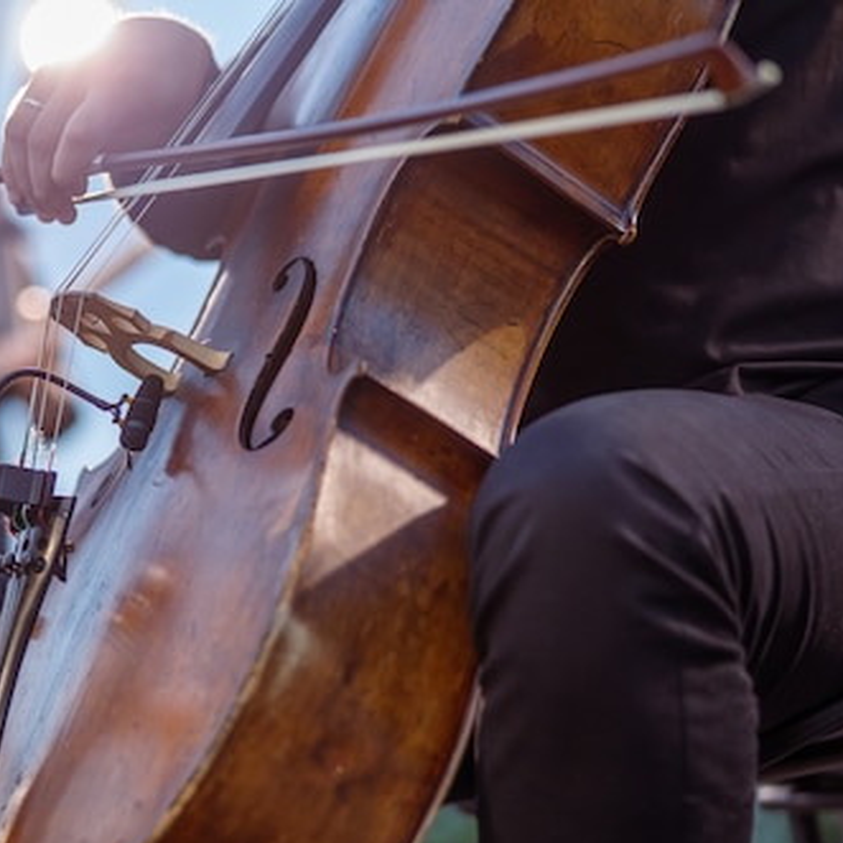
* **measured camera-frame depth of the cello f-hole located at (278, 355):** 198.5 centimetres
